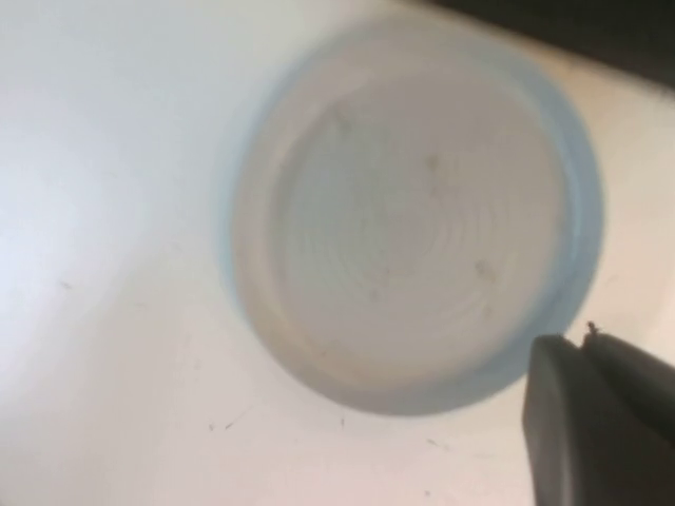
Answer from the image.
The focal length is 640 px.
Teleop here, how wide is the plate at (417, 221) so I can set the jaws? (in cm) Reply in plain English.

Just about 19 centimeters.

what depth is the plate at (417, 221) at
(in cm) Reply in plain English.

Maybe 32 centimeters.

